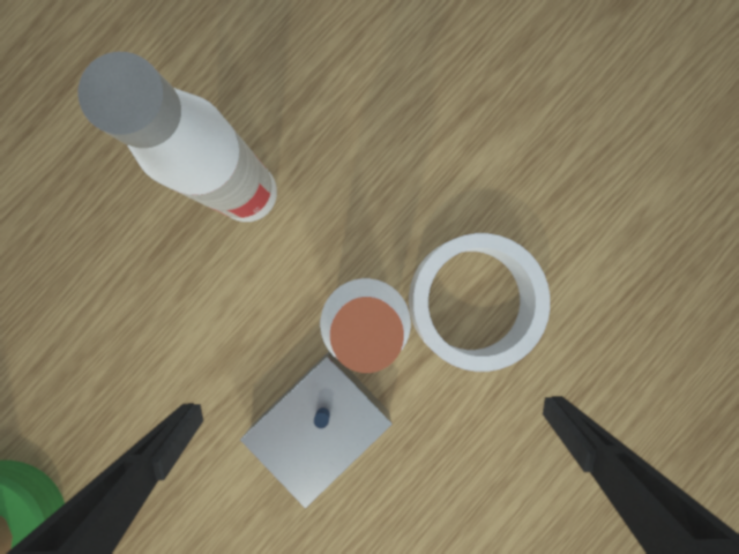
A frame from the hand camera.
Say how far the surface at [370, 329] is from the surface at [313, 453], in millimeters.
Approx. 145 mm.
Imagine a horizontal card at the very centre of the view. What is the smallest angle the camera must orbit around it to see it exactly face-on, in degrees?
Approx. 2 degrees.
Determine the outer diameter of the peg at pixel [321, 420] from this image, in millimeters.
Approx. 10 mm.
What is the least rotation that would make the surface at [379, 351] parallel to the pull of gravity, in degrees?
Approx. 90 degrees.
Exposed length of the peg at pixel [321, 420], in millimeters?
Approx. 10 mm.
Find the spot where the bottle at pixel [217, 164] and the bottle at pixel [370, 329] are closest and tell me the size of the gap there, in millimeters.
Approx. 80 mm.
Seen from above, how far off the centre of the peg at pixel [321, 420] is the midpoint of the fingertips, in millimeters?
Approx. 59 mm.
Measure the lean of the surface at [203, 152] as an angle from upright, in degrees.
Approx. 19 degrees.
